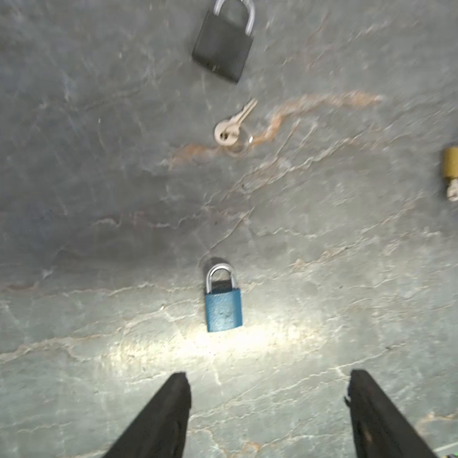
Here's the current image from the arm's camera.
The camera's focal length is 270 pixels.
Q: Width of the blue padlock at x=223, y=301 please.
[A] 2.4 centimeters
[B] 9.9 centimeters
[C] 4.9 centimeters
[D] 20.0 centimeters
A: A
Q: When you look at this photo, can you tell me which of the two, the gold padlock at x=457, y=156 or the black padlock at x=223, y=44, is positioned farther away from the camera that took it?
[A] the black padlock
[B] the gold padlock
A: B
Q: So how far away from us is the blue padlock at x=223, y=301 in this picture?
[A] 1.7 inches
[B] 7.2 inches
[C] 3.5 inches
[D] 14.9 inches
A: B
